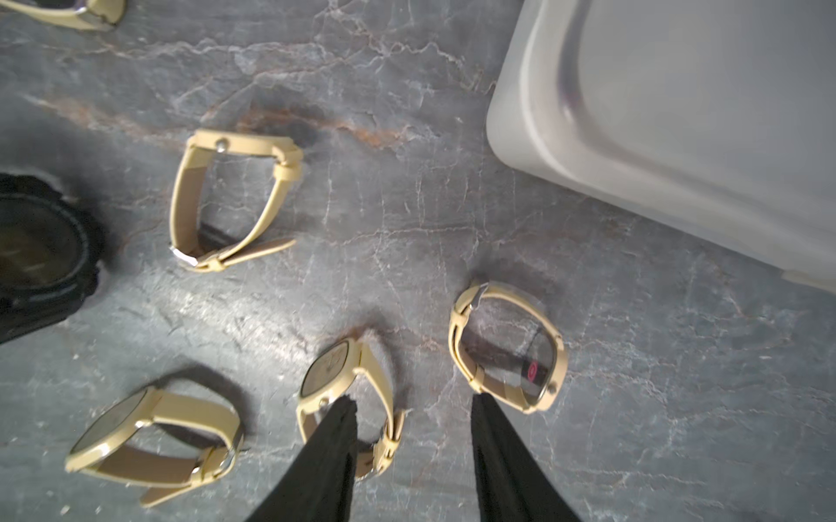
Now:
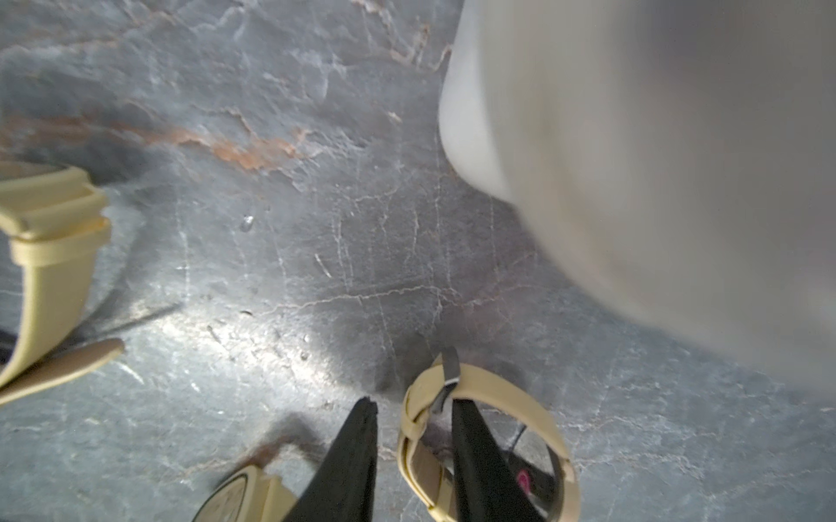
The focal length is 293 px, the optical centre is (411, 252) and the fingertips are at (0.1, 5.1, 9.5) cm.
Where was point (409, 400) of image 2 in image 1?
[457, 302]
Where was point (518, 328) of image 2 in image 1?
[528, 263]
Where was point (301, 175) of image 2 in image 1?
[401, 151]
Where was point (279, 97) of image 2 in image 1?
[395, 105]
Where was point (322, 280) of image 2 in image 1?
[406, 217]
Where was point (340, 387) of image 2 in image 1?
[408, 291]
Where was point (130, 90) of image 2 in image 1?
[316, 97]
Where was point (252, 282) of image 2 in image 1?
[364, 214]
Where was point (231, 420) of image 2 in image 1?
[338, 306]
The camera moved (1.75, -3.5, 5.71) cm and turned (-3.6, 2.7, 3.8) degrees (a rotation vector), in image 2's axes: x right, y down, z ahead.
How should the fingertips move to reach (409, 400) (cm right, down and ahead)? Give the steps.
Match in image 1: (457, 302)
Lens distortion: small
Without the rotation = (457, 302) rotated by (3.6, -2.7, -3.8) degrees = (445, 280)
Disparity in y = 280 - 400 = -120 px
Pixels from centre = 280 - 252 = 28 px
Depth = (focal length × move down - pixels from centre × move ahead) / disparity = (293 × (-3.5) - 28 × 5.71) / (-120) = (-1025.5 - 159.88) / (-120) = -1185.38 / (-120) = 9.9 cm
Right of the camera ≈ -0.1 cm
Down from the camera ≈ 4.7 cm
From the fingertips = (right, down, depth) - fingertips = (-0.1, 4.7, 9.9) - (0.1, 5.1, 9.5) = (-0.2, -0.4, 0.4) cm
If I closed now, would that point be between the fingertips? maybe
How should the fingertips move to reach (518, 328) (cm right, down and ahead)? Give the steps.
Match in image 1: (528, 263)
Lens distortion: small
Without the rotation = (528, 263) rotated by (3.6, -2.7, -3.8) degrees = (512, 237)
Disparity in y = 237 - 328 = -91 px
Pixels from centre = 237 - 252 = -15 px
Depth = (focal length × move down - pixels from centre × move ahead) / disparity = (293 × (-3.5) - (-15) × 5.71) / (-91) = (-1025.5 - (-85.65)) / (-91) = -939.85 / (-91) = 10.3 cm
Right of the camera ≈ 3.8 cm
Down from the camera ≈ 2.5 cm
From the fingertips = (right, down, depth) - fingertips = (3.8, 2.5, 10.3) - (0.1, 5.1, 9.5) = (3.7, -2.6, 0.8) cm
If I closed now, would that point be between the fingertips? no
